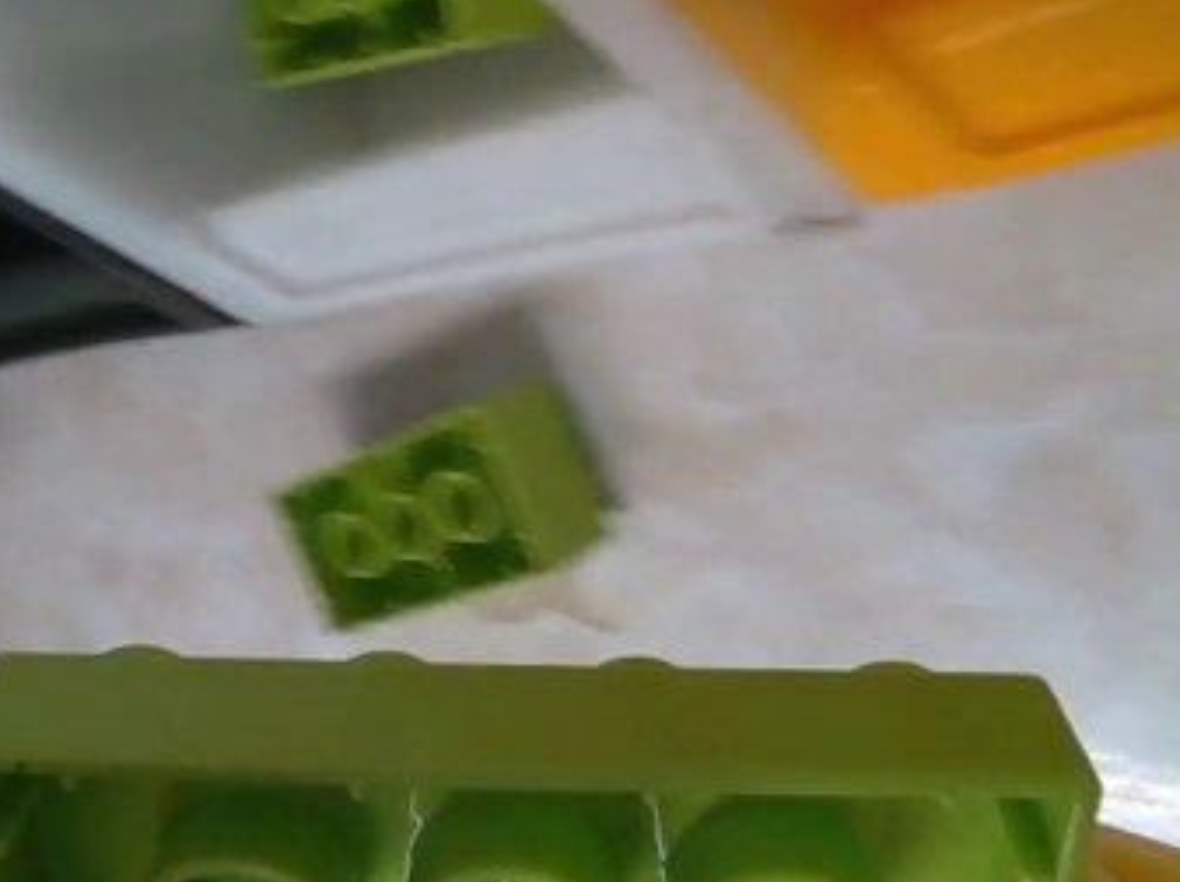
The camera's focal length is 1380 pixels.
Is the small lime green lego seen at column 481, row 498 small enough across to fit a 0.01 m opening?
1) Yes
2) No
2) No
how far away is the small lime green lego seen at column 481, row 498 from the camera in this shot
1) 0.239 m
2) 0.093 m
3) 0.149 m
1) 0.239 m
